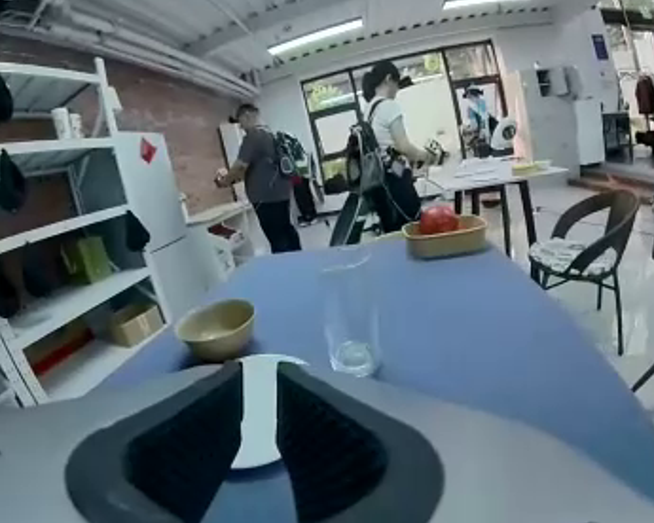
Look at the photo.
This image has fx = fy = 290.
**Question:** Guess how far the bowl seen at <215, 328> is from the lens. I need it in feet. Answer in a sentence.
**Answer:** Seen from the camera, the bowl seen at <215, 328> lies at a depth of 1.4 ft.

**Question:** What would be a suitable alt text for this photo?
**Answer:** A gripper's view of a blue table with tableware in a bright workshop-like room, with people wearing backpacks in the background.

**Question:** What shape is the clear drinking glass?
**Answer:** The clear glass is a tall, upright cylinder.

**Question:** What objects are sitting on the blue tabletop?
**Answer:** A bowl, a clear glass, a white plate and a basket holding something red are on the blue tabletop.

